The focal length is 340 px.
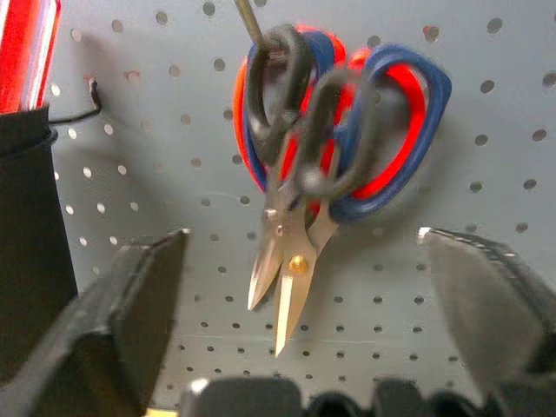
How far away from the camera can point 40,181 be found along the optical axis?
0.143 metres

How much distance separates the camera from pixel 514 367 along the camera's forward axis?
2.69 inches

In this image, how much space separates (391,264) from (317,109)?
10.8cm

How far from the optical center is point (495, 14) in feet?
0.454

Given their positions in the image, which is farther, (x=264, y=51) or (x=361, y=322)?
(x=361, y=322)

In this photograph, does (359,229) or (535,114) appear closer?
(535,114)

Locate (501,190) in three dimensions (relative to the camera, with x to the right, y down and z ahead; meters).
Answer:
(0.112, -0.010, 0.169)

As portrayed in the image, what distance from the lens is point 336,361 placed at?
0.240m

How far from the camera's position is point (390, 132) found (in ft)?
0.545

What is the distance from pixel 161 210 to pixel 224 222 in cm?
4.1

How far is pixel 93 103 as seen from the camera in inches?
7.41

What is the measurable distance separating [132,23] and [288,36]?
0.088 meters

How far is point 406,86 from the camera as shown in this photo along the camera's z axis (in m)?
0.150

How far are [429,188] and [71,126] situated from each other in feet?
0.659

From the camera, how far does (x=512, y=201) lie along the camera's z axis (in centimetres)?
17.0

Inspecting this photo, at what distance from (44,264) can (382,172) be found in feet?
0.543

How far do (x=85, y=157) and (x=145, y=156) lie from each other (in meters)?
0.040

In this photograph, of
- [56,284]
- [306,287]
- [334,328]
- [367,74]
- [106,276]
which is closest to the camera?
[106,276]

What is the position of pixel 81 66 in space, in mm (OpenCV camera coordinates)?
(-104, -77, 181)

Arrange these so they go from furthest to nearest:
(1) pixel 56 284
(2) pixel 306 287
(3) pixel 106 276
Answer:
(2) pixel 306 287, (1) pixel 56 284, (3) pixel 106 276

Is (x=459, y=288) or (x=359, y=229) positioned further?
(x=359, y=229)

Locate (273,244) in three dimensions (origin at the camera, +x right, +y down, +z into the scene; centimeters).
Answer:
(-0.2, 1.8, 18.9)

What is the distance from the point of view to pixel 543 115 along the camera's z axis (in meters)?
0.151
